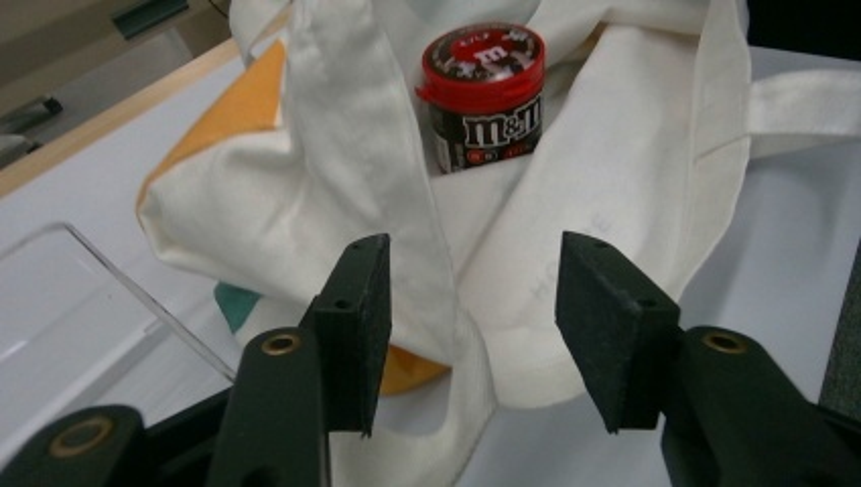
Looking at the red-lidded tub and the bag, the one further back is the red-lidded tub.
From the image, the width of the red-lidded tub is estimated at 5.8 cm.
